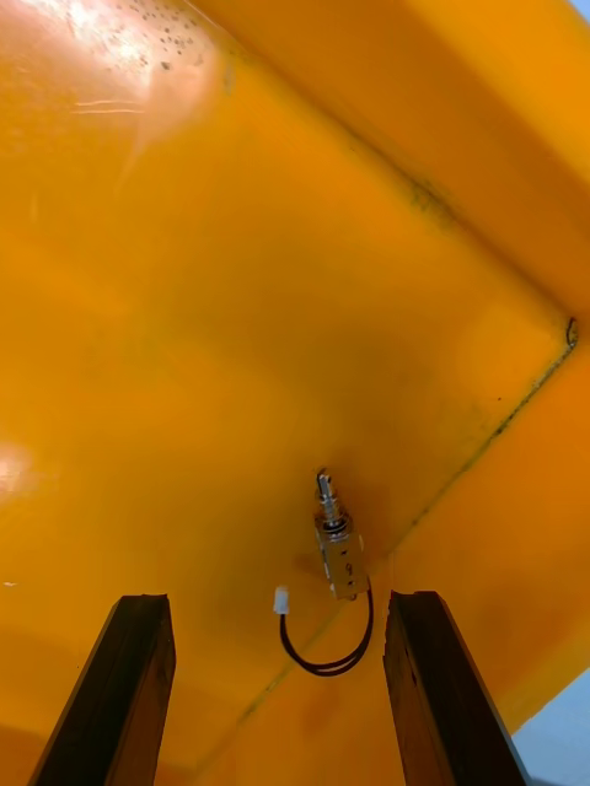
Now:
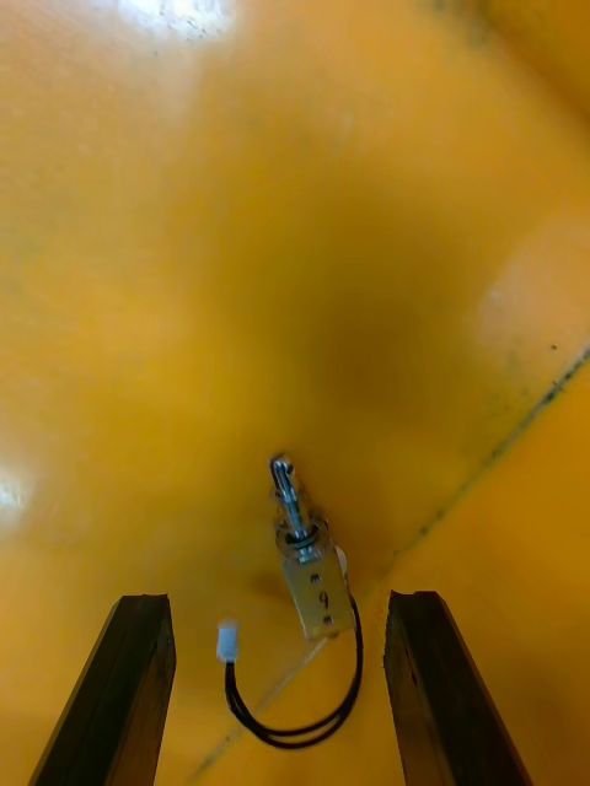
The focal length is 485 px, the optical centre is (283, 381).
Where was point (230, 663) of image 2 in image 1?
[283, 616]
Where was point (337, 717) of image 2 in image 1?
[355, 656]
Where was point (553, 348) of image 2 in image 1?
[499, 399]
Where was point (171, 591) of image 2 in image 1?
[239, 566]
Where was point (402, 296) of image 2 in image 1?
[401, 369]
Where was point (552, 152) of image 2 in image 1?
[493, 283]
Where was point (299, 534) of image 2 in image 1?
[332, 524]
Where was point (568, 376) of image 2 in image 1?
[510, 417]
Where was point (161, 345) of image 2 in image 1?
[247, 401]
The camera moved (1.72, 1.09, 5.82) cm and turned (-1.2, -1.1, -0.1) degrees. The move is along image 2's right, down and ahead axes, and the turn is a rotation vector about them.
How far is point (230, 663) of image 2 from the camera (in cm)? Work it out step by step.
Match in image 1: (283, 616)
Lens distortion: small
Corrected for the turn = (283, 616) rotated by (1.2, 1.1, 0.1) degrees = (292, 604)
Parallax in x = 292 − 230 = 62 px
Pixels from centre = 292 − 283 = 9 px
Depth = (focal length × move right − pixels from centre × move ahead) ÷ parallax = (485 × 1.72 − 9 × 5.82) ÷ 62 = (834.2 − 52.38) ÷ 62 = 781.82 ÷ 62 = 12.6 cm
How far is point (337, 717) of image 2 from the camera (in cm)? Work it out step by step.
Match in image 1: (355, 656)
Lens distortion: too large to triangulate
Estimated depth ≈ 13.2 cm
